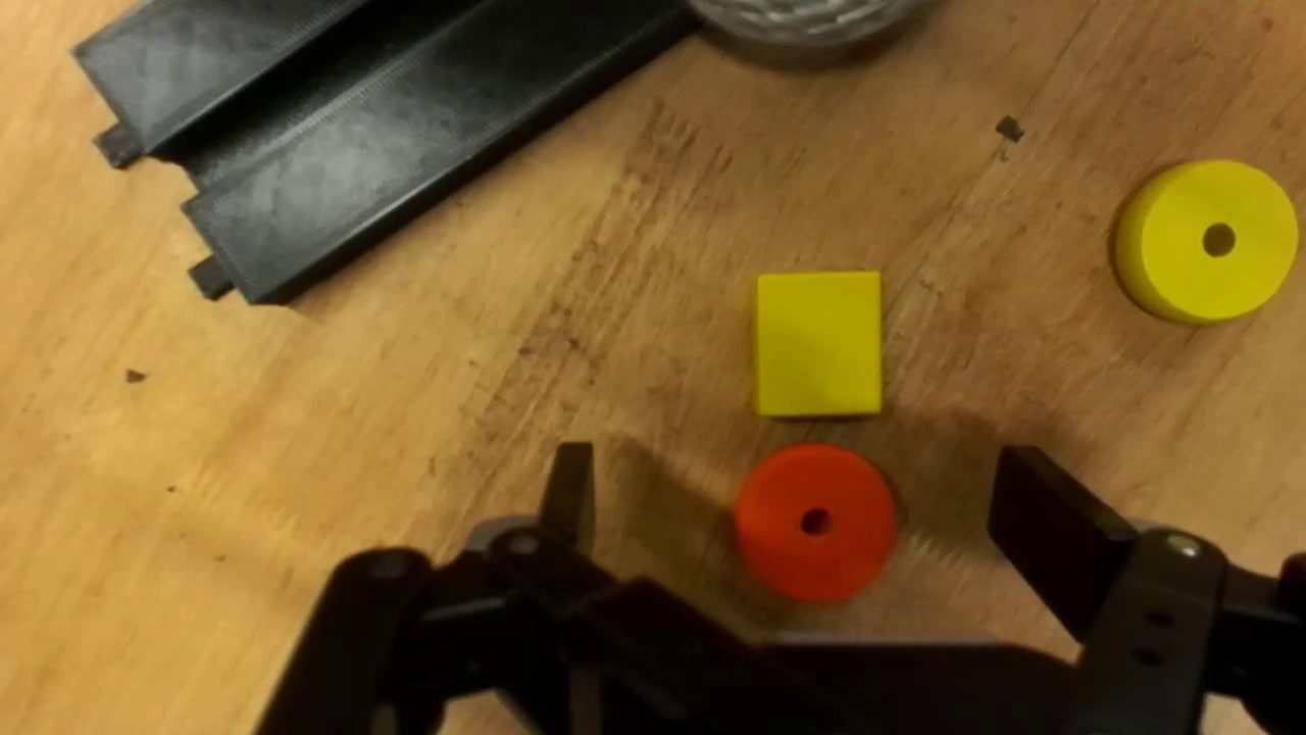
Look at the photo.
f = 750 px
<question>Sweeping sideways from the photo's centre, which direction gets you to the short black bar at (407,134) before you hit the edge, right or left?</question>
<answer>left</answer>
<question>To spot the short black bar at (407,134) near the beginning of an edge-to-edge sweep of the photo, should the sweep begin at the left or right edge?</question>
<answer>left</answer>
